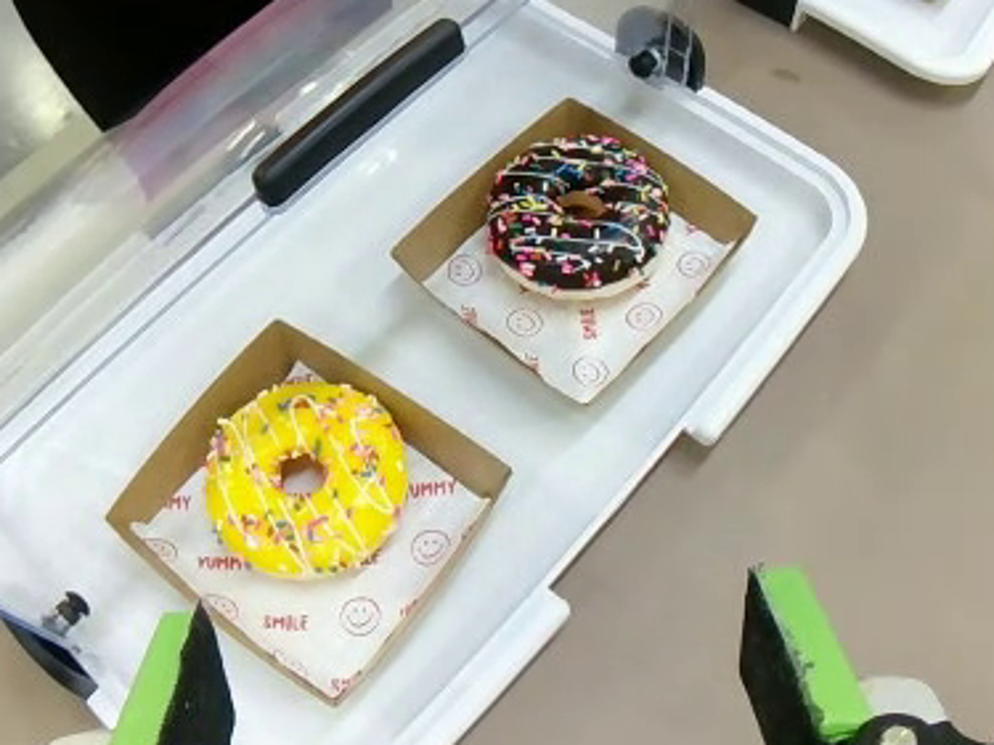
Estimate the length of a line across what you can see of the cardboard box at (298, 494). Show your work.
Real size ~ 14.3 cm
Edge pixels: (188, 410), (430, 595)
Size in pixels = sqrt((430 - 188)**2 + (595 - 410)**2) = 305 px
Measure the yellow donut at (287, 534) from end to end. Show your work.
Real size ~ 9.1 cm
Edge pixels: (208, 479), (406, 479)
Size in pixels = 406 - 208 = 198 px
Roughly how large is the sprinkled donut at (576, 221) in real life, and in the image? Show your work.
Real size ~ 9.1 cm
Edge pixels: (489, 217), (669, 217)
Size in pixels = 669 - 489 = 180 px
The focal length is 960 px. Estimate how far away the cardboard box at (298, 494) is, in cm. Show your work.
Distance from the camera = focal length * real size / size in pixels = 960 * 14.3 / 305 = 45.0 cm
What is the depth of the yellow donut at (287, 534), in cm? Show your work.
Distance from the camera = focal length * real size / size in pixels = 960 * 9.1 / 198 = 44.1 cm
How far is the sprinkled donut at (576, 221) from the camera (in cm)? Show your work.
Distance from the camera = focal length * real size / size in pixels = 960 * 9.1 / 180 = 48.5 cm
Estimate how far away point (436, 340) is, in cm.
48.5
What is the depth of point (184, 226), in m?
0.32
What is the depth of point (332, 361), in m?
0.46
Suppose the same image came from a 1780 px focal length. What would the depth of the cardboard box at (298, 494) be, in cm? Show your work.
Distance from the camera = focal length * real size / size in pixels = 1780 * 14.3 / 305 = 83.5 cm
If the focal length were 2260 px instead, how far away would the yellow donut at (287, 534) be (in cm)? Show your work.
Distance from the camera = focal length * real size / size in pixels = 2260 * 9.1 / 198 = 103.9 cm
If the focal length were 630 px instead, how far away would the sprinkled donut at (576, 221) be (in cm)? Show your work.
Distance from the camera = focal length * real size / size in pixels = 630 * 9.1 / 180 = 31.9 cm
